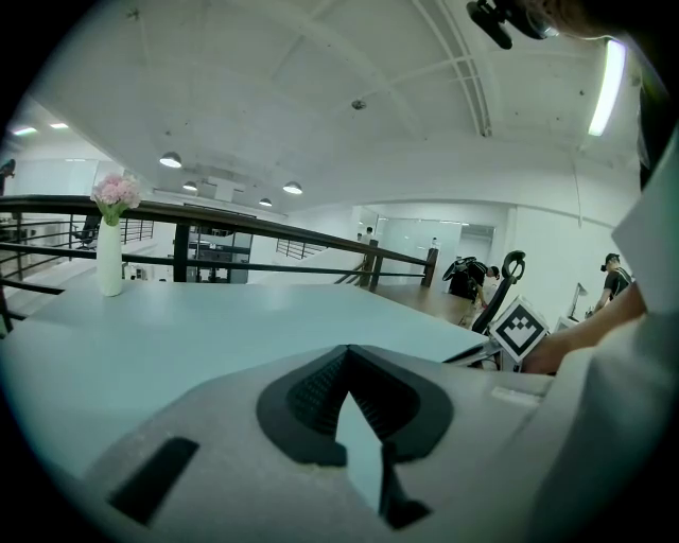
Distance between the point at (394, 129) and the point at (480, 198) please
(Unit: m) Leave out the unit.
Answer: 2.27
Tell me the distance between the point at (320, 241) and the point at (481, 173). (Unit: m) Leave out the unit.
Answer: 3.02
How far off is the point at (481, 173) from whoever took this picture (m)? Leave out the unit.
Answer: 2.00
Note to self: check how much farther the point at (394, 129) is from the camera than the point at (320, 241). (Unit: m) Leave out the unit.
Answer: 1.72
